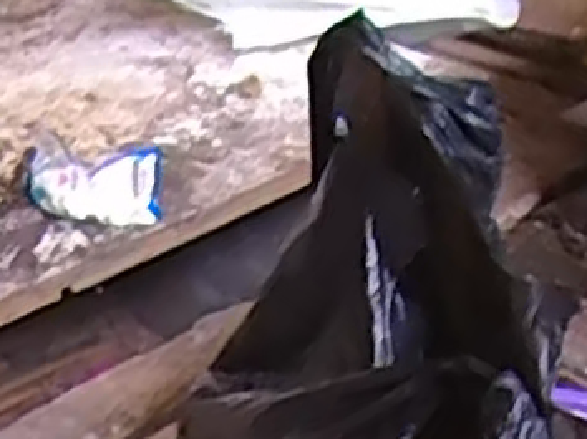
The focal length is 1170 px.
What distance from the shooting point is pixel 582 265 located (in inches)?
39.53

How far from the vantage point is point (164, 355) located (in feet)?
3.09

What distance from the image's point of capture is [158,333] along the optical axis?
2003 millimetres

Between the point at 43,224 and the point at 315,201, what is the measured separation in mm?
493

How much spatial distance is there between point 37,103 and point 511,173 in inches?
20.85

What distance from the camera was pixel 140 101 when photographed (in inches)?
52.62

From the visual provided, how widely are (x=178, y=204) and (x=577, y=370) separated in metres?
0.41

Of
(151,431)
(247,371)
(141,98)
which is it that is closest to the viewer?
(247,371)

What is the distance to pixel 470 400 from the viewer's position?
20.74 inches

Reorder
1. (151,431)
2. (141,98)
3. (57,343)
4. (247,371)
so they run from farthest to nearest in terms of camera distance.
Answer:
1. (57,343)
2. (141,98)
3. (151,431)
4. (247,371)

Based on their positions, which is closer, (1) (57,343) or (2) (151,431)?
(2) (151,431)

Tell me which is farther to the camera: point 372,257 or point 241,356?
point 241,356

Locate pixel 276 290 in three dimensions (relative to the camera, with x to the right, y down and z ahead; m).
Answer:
(-0.010, 0.041, 0.682)

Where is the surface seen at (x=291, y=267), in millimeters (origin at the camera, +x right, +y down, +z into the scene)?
(-1, 27, 648)

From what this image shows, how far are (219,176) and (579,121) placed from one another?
1.256 feet

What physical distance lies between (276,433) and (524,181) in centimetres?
70.2

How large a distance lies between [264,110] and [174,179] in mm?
202

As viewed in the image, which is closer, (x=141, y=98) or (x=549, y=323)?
(x=549, y=323)

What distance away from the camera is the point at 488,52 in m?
1.74

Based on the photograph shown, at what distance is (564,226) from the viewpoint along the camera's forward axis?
106.0cm

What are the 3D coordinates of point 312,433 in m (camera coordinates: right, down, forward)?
(0.009, 0.102, 0.560)

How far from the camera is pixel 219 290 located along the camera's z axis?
1781 mm

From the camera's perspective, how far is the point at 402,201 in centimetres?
60.1
